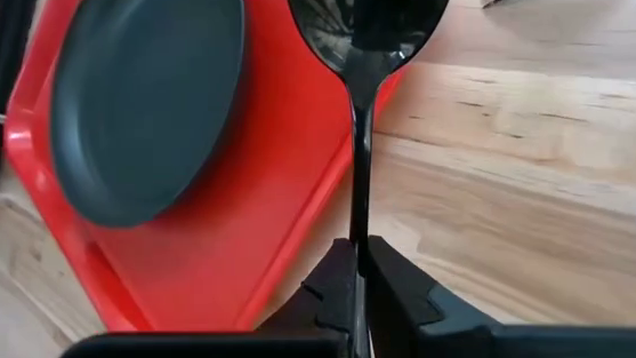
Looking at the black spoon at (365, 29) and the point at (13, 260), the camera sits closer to the black spoon at (365, 29).
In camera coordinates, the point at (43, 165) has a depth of 0.439 m.
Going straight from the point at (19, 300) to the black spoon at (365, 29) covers 0.535 m.
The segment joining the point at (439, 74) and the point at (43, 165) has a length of 0.454 m.
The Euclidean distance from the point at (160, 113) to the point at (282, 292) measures 0.189 m.
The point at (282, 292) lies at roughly 0.248 m from the camera.
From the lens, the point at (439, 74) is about 0.215 m away.
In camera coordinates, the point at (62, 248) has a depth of 0.359 m.
